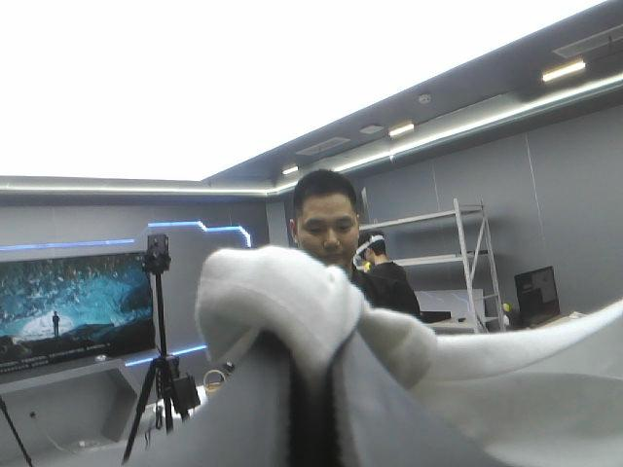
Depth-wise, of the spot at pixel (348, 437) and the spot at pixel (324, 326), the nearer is the spot at pixel (348, 437).
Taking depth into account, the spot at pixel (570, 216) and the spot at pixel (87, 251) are three hundred twenty-five centimetres apart.
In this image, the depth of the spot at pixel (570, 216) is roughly three hundred eight centimetres.
